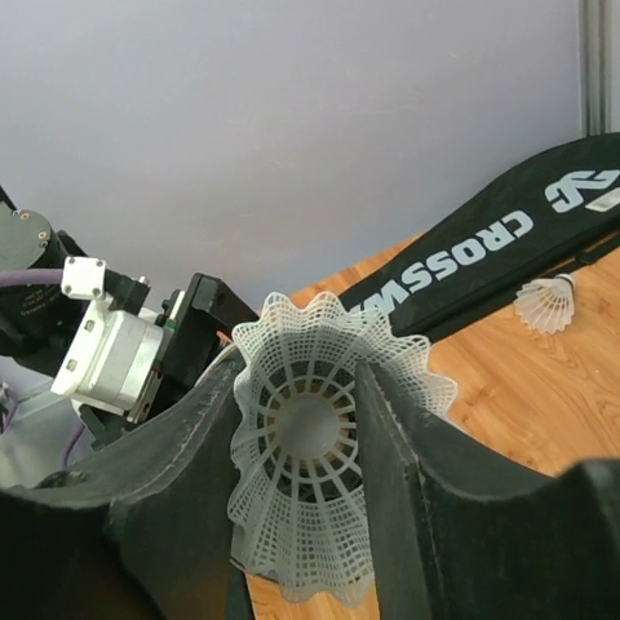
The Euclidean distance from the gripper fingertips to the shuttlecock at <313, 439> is 19mm.
